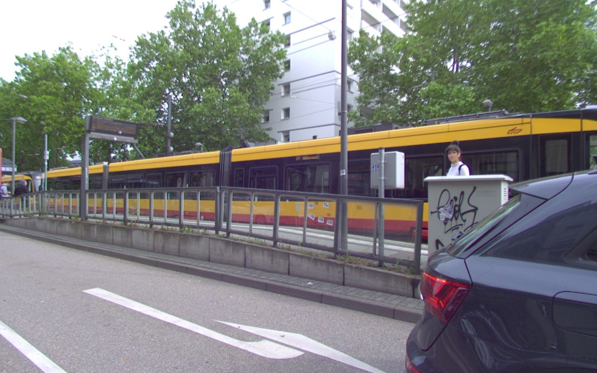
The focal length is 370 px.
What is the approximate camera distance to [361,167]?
14.0 meters

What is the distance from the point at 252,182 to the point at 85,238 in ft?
20.6

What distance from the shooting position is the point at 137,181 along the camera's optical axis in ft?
78.9

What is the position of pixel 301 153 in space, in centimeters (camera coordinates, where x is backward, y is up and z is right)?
(-1325, 113, 10)

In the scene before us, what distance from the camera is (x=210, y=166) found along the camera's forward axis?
52.5ft

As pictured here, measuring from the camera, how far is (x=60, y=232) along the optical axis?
11.7 metres

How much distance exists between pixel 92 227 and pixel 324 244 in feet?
24.9

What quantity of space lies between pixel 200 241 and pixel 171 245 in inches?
38.6

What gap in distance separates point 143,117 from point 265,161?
23.9 meters

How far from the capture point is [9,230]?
13.8 metres

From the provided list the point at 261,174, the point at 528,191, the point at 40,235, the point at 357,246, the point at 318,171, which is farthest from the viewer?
the point at 261,174

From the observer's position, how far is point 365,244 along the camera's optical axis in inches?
262

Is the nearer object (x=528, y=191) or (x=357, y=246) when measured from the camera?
(x=528, y=191)

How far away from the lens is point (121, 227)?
30.1ft

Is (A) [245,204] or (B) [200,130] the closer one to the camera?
(A) [245,204]

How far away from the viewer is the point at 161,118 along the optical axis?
1512 inches

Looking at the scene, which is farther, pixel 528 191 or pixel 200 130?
pixel 200 130

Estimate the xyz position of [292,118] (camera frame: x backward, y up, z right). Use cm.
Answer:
(-4311, 762, -71)

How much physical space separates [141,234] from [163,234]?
925 mm

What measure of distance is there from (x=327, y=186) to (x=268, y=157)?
2875 millimetres

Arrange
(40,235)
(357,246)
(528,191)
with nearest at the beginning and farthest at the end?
(528,191) < (357,246) < (40,235)

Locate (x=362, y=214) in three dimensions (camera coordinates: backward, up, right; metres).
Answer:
(-11.72, -0.84, 1.97)

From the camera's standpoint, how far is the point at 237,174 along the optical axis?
15.1 metres
